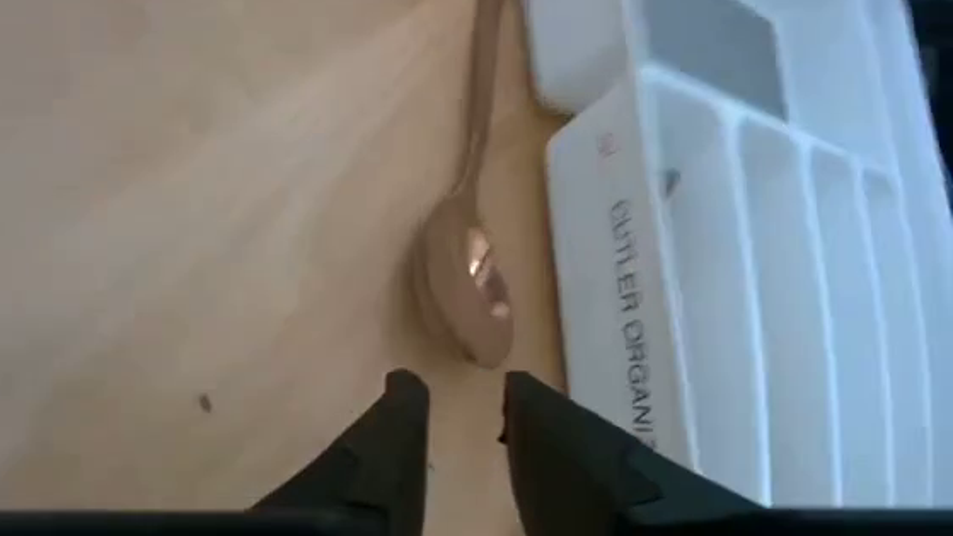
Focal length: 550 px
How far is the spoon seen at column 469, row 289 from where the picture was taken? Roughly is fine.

Roughly 6 inches.

